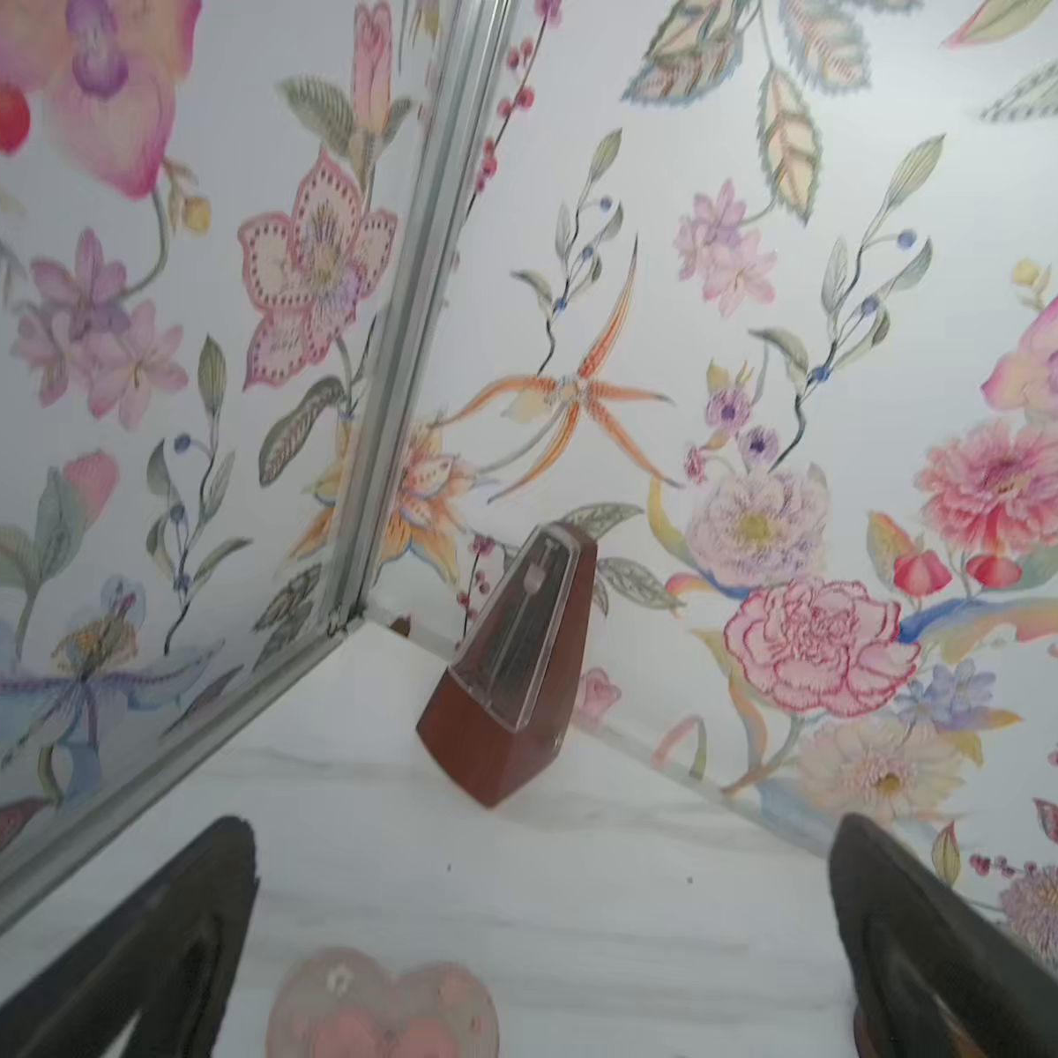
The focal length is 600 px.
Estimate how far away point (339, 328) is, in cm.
47.6
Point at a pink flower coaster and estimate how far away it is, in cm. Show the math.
Position in the image: (348, 1011)
Edges: (275, 1002), (492, 1002)
Apparent size = 492 - 275 = 217 px
True size ~ 11.7 cm
Distance from the camera = focal length * true size / apparent size = 600 * 11.7 / 217 = 32.4 cm
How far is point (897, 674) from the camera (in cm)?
53.2
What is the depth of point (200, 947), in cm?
8.2
